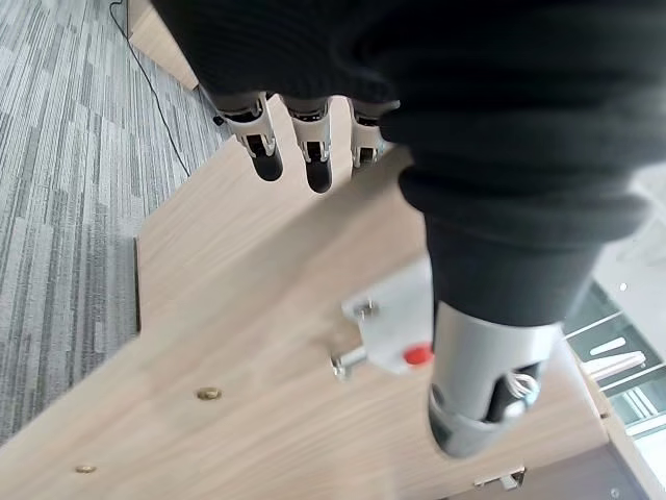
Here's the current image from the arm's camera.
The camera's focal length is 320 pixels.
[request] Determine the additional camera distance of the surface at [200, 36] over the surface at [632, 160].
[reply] ~0.023 m
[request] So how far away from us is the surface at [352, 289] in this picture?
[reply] ~0.099 m
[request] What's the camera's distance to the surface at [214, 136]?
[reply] ~1.663 m
